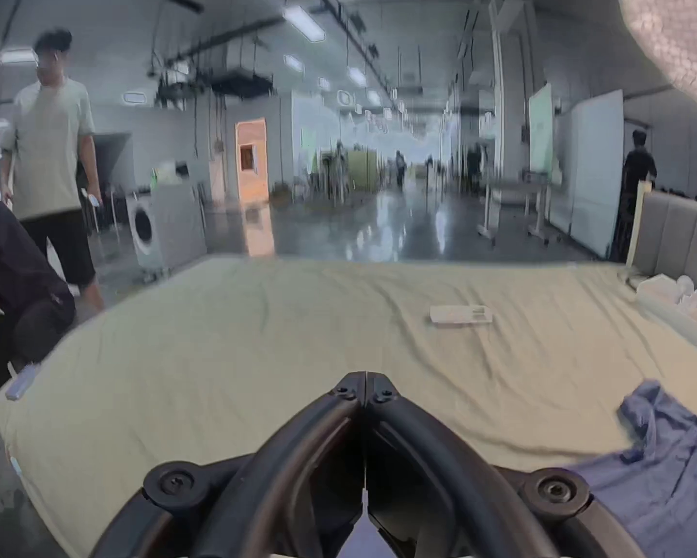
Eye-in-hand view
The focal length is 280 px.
Between point (x=400, y=89) and point (x=547, y=211), which is at greater depth? Format: JSON
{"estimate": "point (x=400, y=89)"}
camera to point (x=556, y=117) distance pls
Give it in feet. Format: JSON
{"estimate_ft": 9.3}
Which one is more in the foreground, point (x=468, y=430) or point (x=235, y=98)? Format: JSON
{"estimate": "point (x=468, y=430)"}
Q: distance between point (x=547, y=211) and point (x=400, y=89) (feet)? Format: JSON
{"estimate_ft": 16.1}
what is distance of point (x=403, y=65) to the camera
Give it in feet. Format: JSON
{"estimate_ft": 18.4}
